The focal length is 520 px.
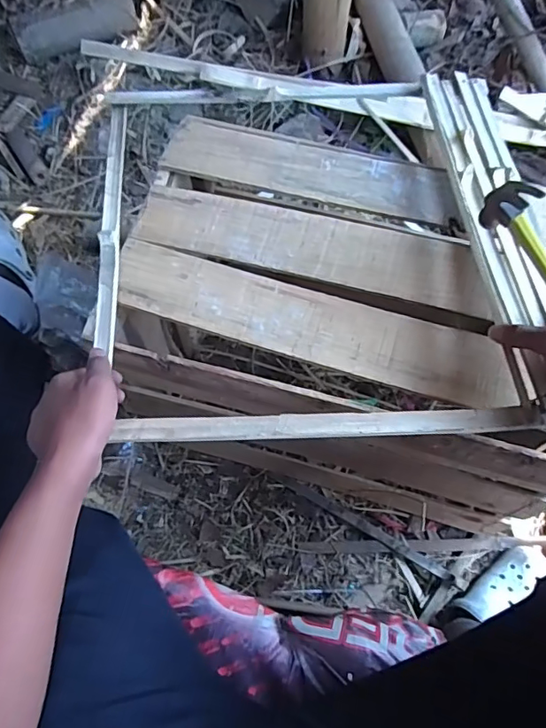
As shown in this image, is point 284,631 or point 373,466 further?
point 373,466

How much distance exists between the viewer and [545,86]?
1.097 m

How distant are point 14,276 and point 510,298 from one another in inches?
29.95

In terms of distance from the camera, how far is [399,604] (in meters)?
0.802

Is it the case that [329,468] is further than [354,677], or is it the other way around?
[329,468]

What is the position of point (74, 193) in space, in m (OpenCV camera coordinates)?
(-0.399, -0.337, 1.065)

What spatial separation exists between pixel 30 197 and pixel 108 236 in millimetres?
549

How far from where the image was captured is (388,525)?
33.24 inches

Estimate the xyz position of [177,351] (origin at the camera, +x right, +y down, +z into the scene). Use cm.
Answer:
(-15.7, -1.8, 85.5)

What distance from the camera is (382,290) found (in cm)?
62.0

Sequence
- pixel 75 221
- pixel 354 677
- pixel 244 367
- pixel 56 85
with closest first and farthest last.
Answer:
pixel 354 677
pixel 244 367
pixel 75 221
pixel 56 85

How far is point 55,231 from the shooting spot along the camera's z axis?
1.014 metres

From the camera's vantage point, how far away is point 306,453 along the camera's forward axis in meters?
0.876

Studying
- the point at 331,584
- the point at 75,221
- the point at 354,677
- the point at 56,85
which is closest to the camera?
the point at 354,677

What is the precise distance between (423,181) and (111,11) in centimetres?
87.0

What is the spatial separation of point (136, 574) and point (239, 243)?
1.297 ft

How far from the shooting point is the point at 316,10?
1.056 metres

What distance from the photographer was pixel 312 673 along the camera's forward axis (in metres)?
0.541

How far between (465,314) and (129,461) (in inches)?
22.55

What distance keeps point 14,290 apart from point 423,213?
65.1 cm

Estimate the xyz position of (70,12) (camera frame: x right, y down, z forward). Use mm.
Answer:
(-417, -714, 1117)

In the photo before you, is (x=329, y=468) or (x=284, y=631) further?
(x=329, y=468)

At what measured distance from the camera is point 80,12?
1130 mm
